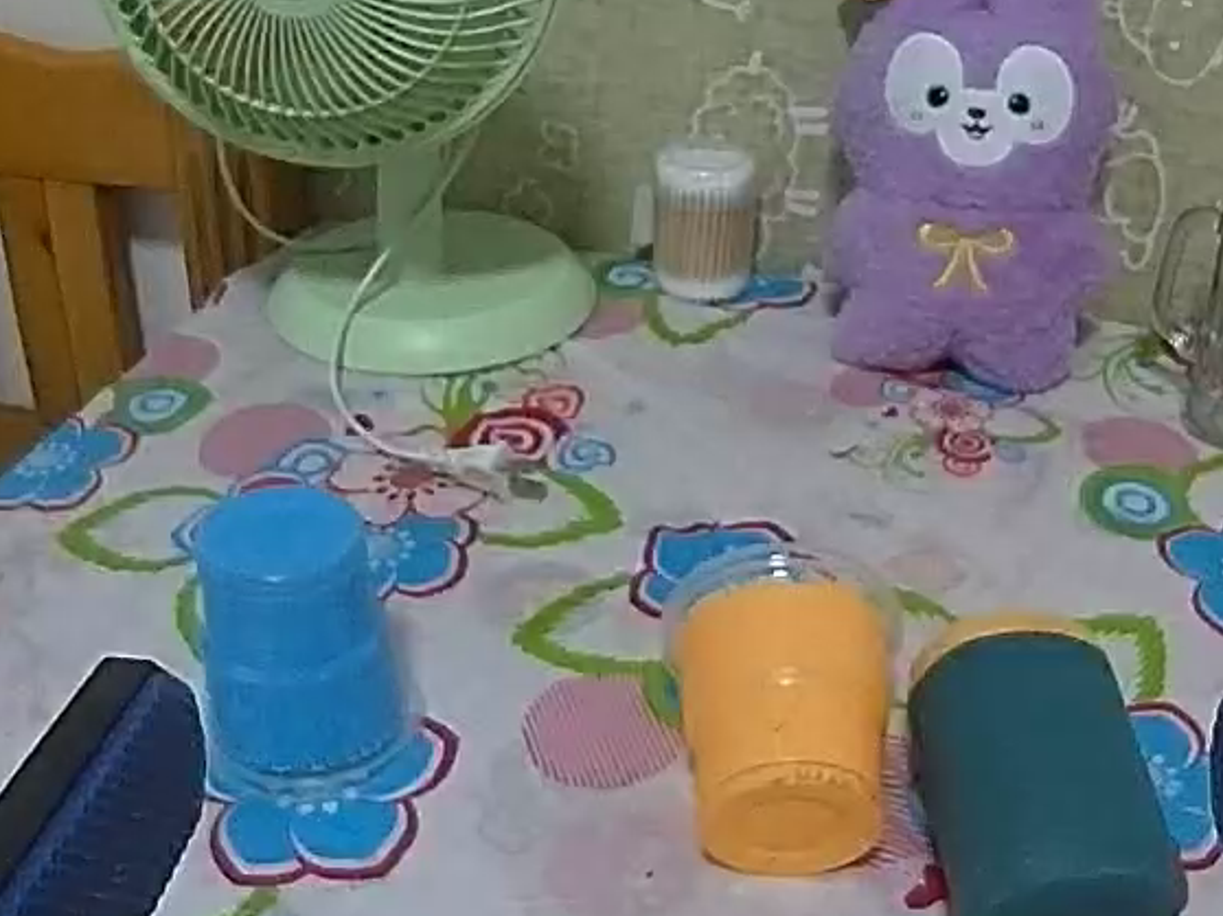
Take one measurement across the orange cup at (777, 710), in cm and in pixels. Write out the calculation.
Physical span ≈ 6.0 cm
Edges: (680, 710), (888, 710)
Span in the image = 888 − 680 = 208 px
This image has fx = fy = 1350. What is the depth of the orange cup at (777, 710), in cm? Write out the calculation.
Depth = focal length × physical span / span in the image = 1350 × 6.0 / 208 = 38.9 cm
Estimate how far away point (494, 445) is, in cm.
59.4
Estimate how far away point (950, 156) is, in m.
0.627
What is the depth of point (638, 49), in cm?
73.9
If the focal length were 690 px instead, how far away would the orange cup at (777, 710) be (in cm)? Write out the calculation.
Depth = focal length × physical span / span in the image = 690 × 6.0 / 208 = 19.9 cm
